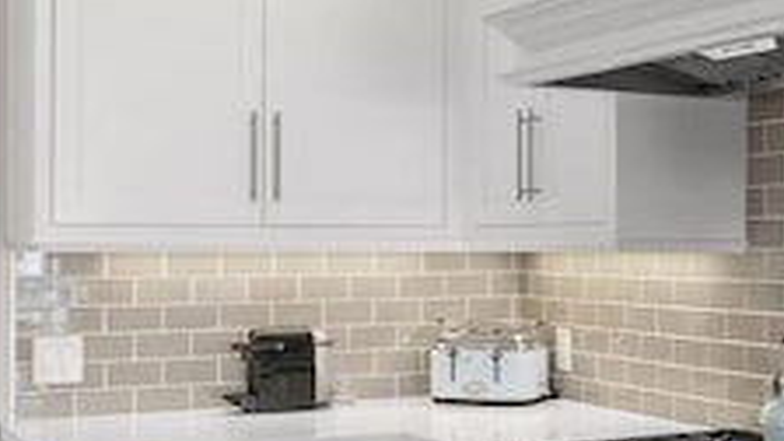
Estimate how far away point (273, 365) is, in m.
3.842
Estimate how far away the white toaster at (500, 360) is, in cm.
397.5
